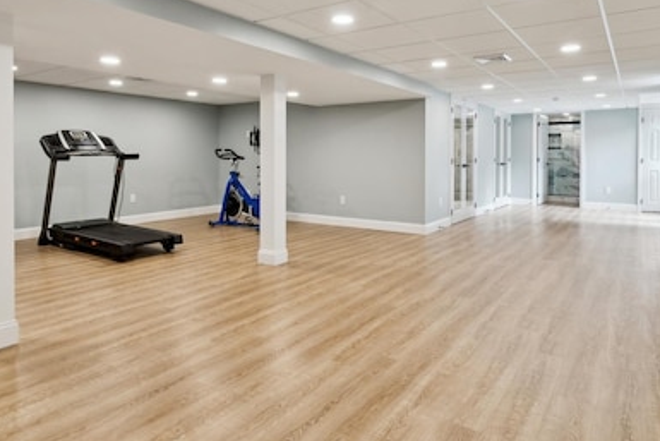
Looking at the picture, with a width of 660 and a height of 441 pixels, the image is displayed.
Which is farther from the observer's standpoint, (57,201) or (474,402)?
(57,201)

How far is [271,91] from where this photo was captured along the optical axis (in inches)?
196

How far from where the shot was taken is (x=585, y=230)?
25.1 feet

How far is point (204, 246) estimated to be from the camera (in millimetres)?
6378

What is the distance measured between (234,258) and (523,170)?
29.7 feet

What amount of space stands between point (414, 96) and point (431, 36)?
9.93 feet

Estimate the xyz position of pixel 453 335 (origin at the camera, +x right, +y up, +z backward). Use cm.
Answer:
(85, -77, -326)

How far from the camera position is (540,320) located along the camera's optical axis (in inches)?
140

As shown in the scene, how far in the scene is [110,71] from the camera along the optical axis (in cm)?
527

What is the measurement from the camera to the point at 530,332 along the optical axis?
131 inches

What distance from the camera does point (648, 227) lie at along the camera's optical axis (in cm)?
789

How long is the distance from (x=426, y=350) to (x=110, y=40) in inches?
132

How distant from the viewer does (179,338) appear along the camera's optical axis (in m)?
3.20

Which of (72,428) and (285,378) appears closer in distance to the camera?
(72,428)

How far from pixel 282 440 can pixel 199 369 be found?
0.84 m

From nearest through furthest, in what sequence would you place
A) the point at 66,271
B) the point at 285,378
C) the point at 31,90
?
the point at 285,378
the point at 66,271
the point at 31,90

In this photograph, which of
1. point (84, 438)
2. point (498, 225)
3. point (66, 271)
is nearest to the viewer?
point (84, 438)

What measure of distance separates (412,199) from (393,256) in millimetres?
1935

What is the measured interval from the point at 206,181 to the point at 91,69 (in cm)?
448

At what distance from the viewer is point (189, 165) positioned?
9213mm

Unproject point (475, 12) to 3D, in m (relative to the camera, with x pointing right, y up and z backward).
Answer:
(1.13, 1.60, -3.35)

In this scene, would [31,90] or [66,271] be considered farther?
[31,90]

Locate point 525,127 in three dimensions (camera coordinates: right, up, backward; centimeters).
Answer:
(517, 248, -1183)
